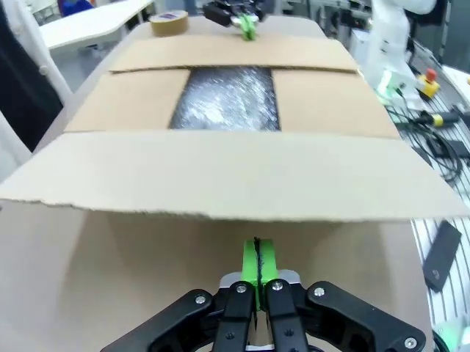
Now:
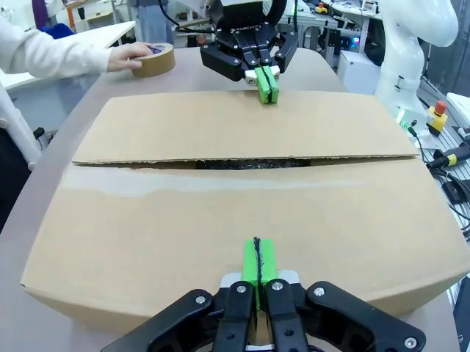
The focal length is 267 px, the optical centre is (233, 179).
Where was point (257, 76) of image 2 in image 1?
[241, 22]
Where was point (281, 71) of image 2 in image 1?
[260, 20]
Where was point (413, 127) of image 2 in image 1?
[401, 89]
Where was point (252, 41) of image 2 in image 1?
[240, 1]
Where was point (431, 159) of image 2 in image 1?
[417, 117]
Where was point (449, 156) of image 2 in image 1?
[435, 116]
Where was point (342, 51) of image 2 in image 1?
[354, 31]
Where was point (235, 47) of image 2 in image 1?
[227, 4]
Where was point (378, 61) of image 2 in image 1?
hidden
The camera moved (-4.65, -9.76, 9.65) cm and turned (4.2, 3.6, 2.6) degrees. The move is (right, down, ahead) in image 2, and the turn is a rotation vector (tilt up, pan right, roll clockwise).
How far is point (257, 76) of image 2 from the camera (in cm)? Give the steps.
Match in image 1: (241, 22)
Lens distortion: too large to triangulate
Estimated depth ≈ 27.1 cm
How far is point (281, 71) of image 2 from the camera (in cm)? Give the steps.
Match in image 1: (260, 20)
Lens distortion: too large to triangulate
Estimated depth ≈ 29.3 cm
